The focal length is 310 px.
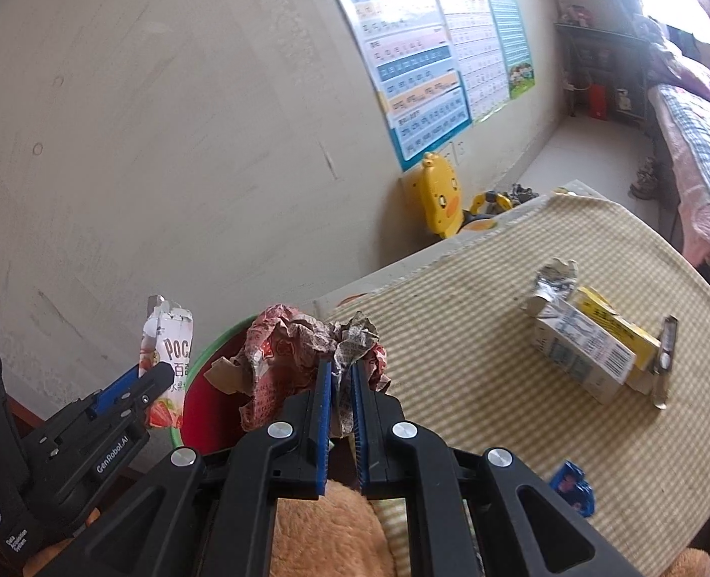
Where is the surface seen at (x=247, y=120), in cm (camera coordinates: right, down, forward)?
(-18.3, -29.5, 46.0)

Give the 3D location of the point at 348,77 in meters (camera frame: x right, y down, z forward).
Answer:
(-0.008, -0.447, 0.545)

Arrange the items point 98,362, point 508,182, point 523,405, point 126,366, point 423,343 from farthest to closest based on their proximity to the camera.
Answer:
point 508,182
point 126,366
point 98,362
point 423,343
point 523,405

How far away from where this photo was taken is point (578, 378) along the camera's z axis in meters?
0.239

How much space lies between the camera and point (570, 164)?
1.230 m

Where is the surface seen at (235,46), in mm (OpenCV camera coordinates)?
(-196, -416, 377)

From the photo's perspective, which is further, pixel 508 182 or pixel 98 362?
pixel 508 182

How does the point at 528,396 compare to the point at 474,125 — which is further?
the point at 474,125

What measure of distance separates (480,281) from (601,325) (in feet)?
0.551

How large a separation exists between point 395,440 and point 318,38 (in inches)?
26.24

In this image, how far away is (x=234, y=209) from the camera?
514 mm

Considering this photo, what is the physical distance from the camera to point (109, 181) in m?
0.342

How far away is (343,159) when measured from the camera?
625 millimetres

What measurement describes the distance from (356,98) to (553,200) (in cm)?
44.7

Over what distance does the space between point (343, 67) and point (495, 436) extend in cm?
68.0

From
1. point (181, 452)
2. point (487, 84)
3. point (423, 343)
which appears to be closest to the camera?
point (181, 452)

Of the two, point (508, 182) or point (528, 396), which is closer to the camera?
point (528, 396)

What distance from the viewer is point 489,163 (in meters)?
1.040

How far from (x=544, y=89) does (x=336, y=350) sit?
1920mm

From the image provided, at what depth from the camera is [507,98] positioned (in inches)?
38.97

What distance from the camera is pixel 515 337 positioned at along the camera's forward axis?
307 millimetres

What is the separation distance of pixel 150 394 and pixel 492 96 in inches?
49.84

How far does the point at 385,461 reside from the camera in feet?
0.227
